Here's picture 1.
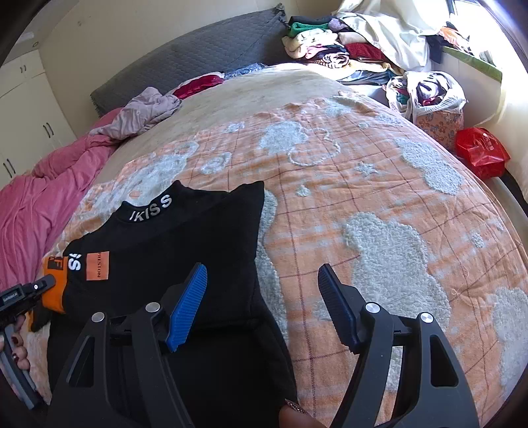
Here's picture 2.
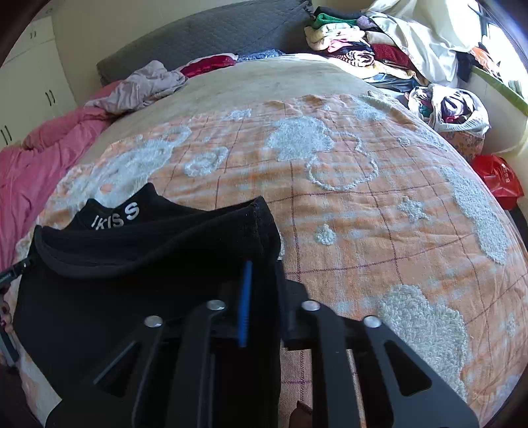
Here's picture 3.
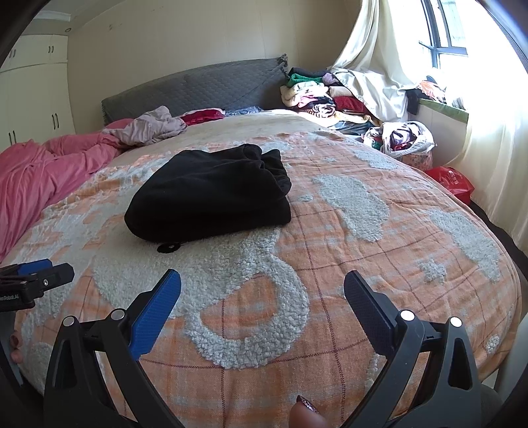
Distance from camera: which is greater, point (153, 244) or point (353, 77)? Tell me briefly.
Point (353, 77).
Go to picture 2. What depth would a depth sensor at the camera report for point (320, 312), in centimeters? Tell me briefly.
It's roughly 6.9 centimetres from the lens.
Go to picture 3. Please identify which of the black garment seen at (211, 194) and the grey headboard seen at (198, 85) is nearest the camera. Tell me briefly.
The black garment.
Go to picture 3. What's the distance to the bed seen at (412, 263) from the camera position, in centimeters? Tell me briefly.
15.5 centimetres, roughly.
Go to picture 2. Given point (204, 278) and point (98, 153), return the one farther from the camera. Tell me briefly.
Point (98, 153) is the farther one.
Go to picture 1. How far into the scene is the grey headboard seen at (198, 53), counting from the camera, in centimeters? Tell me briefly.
133.7 centimetres from the camera.
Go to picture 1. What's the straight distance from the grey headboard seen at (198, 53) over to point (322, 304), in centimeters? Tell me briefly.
My estimate is 206.4 centimetres.
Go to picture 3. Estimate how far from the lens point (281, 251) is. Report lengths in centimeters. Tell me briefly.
Roughly 19.2 centimetres.
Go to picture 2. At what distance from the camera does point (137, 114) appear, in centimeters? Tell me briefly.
Close to 70.3 centimetres.
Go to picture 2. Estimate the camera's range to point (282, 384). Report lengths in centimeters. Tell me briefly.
It's 9.1 centimetres away.
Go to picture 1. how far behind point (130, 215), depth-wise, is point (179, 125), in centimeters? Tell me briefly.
38.9 centimetres, approximately.
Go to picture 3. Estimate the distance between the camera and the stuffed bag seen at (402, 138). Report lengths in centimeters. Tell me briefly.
The stuffed bag seen at (402, 138) sits about 108.1 centimetres away.
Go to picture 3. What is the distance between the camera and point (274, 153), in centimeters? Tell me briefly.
I'd estimate 33.4 centimetres.
